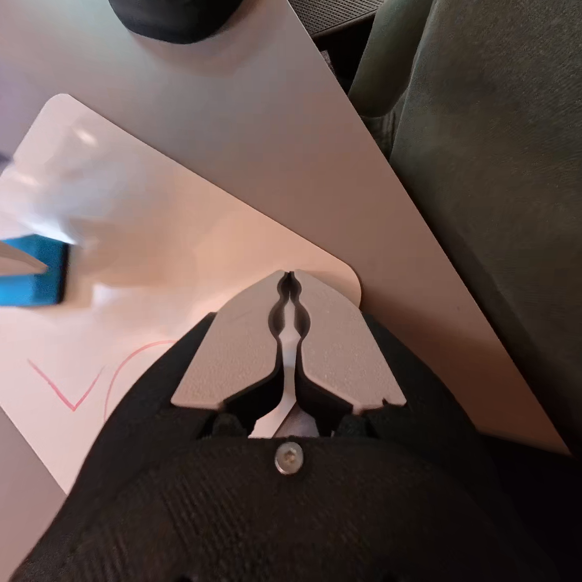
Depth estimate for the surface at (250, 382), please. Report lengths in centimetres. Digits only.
6.9
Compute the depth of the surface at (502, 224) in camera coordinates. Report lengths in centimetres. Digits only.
11.0
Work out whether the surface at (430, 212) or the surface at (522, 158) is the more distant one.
surface at (430, 212)
